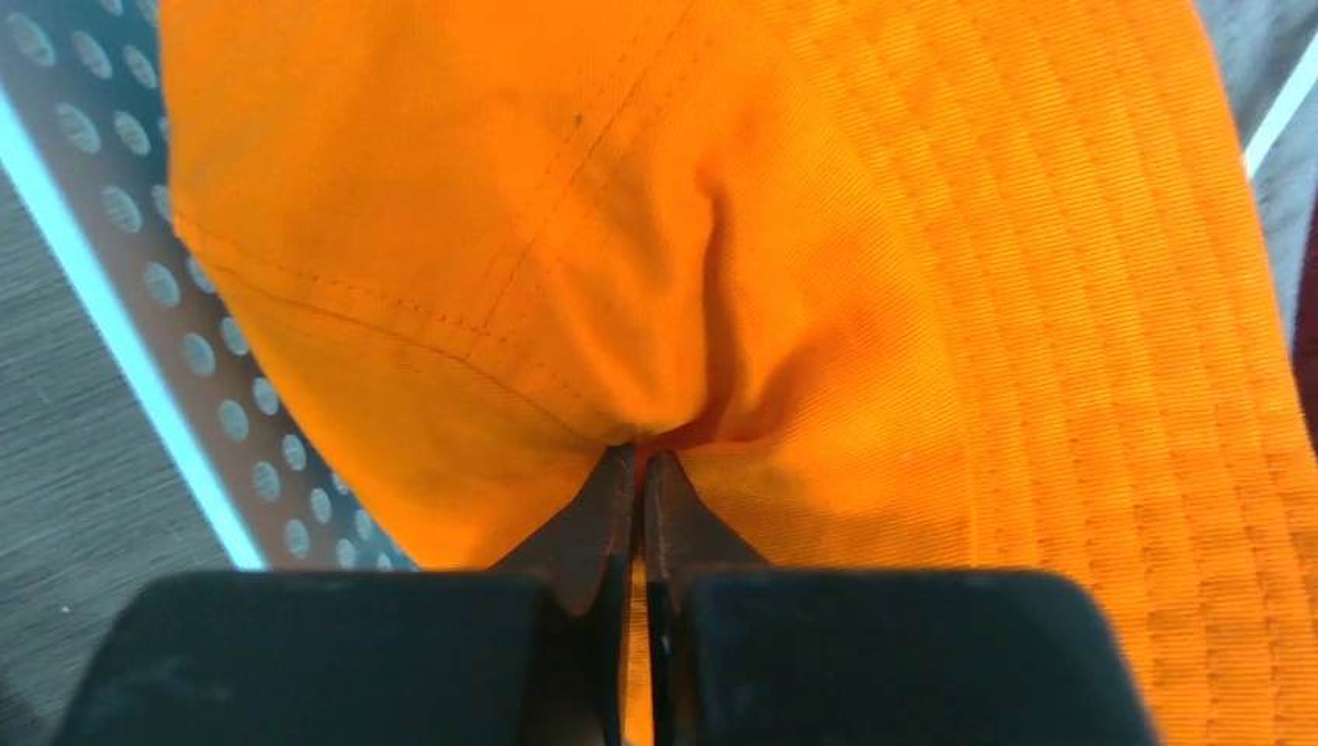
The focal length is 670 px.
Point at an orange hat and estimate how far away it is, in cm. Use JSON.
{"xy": [746, 233], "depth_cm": 11.2}
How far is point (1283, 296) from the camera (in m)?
0.11
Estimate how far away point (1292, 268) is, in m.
0.11
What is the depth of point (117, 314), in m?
0.12
